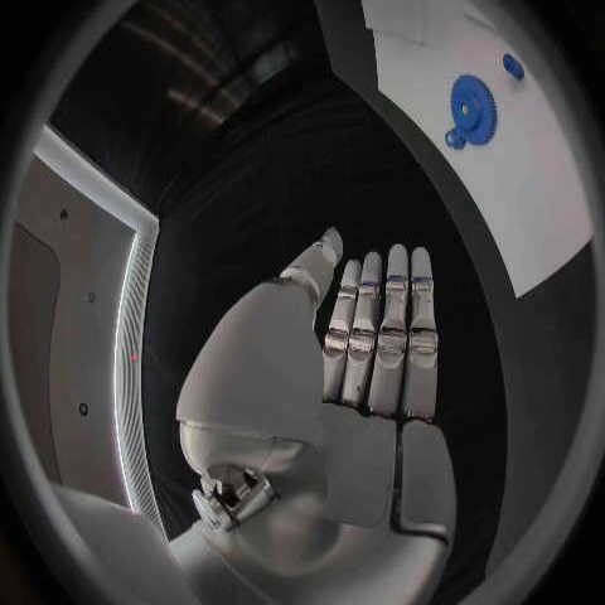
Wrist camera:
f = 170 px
The real-world distance between point x=173, y=313 and point x=456, y=270 is approximately 1603 millimetres.
Checking point x=333, y=175 against point x=256, y=172, the one with less depth is point x=333, y=175.
Point x=246, y=198 lies at roughly 925 millimetres from the camera.
Out of point x=310, y=231 and point x=456, y=270, closest to the camera is point x=456, y=270.
Between point x=338, y=202 and point x=173, y=313, the one more in the foreground is point x=338, y=202.
The direct distance between point x=310, y=231 and point x=333, y=175 works out to 272 millimetres.
